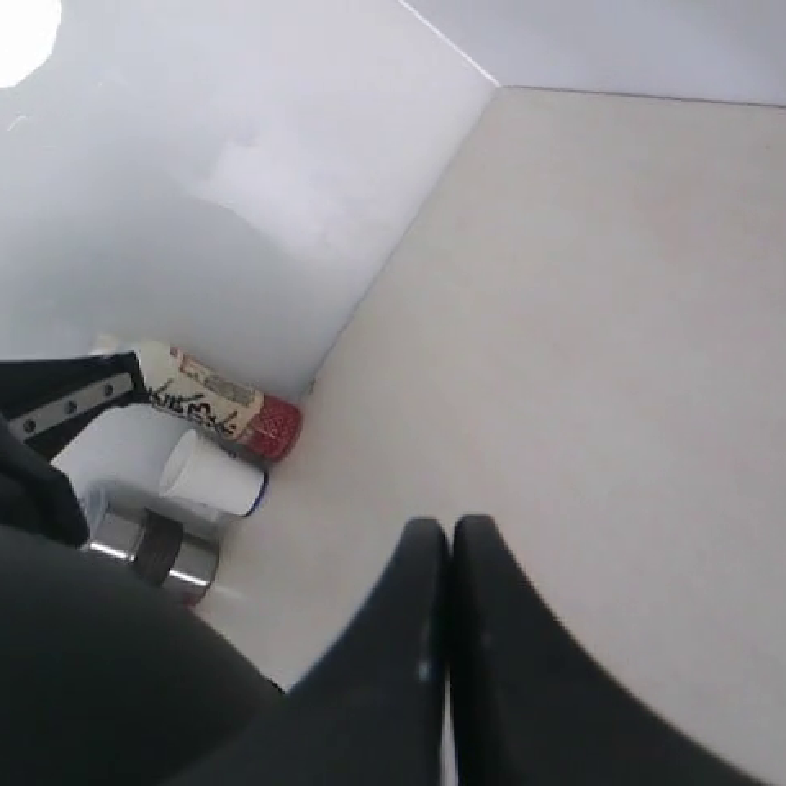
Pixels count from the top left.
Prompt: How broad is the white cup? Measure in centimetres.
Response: 5.9 cm

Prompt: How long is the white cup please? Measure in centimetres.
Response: 10.6 cm

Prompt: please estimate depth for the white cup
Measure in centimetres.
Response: 84.6 cm

